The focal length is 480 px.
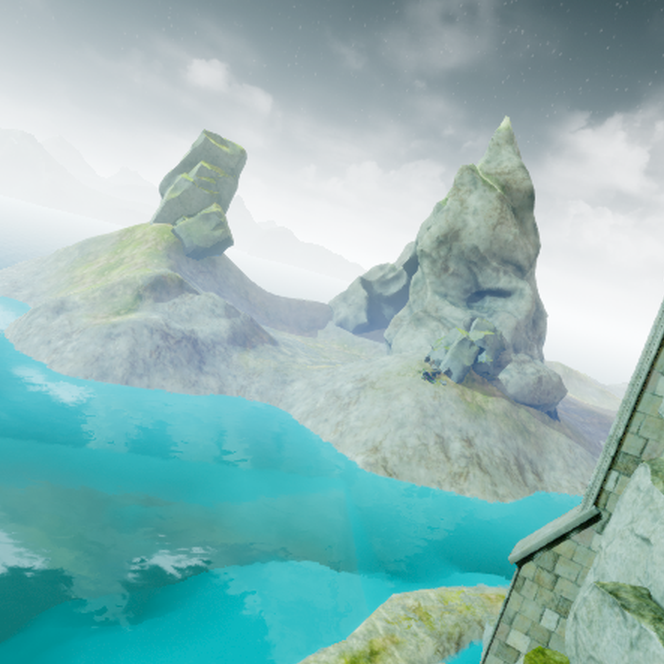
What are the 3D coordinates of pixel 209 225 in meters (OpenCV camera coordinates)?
(-16.16, -13.77, 67.62)

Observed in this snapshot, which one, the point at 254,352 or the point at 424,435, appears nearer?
the point at 424,435

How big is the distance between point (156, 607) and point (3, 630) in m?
6.32

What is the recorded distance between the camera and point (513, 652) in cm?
947

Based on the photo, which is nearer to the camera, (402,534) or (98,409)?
(402,534)

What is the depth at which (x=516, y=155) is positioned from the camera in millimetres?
54213

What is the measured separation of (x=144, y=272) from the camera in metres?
57.0

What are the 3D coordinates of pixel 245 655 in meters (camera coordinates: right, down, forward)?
(-3.29, 12.27, 17.18)

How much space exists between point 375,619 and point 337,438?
19.6 metres

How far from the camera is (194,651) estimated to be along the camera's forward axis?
672 inches

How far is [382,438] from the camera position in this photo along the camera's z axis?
120 ft

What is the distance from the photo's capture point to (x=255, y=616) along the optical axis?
19236 millimetres

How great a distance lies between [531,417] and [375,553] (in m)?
22.3

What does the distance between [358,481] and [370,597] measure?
12021mm

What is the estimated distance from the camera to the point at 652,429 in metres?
8.25

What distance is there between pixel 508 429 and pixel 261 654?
2964cm

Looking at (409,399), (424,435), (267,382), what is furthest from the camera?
(267,382)

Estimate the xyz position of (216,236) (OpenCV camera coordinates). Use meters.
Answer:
(-15.15, -12.37, 67.31)

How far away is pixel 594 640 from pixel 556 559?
681cm

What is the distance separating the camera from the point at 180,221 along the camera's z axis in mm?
68317

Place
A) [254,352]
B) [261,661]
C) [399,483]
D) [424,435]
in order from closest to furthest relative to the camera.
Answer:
[261,661]
[399,483]
[424,435]
[254,352]

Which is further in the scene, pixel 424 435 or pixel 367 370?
pixel 367 370

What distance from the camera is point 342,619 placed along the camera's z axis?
19.9 metres
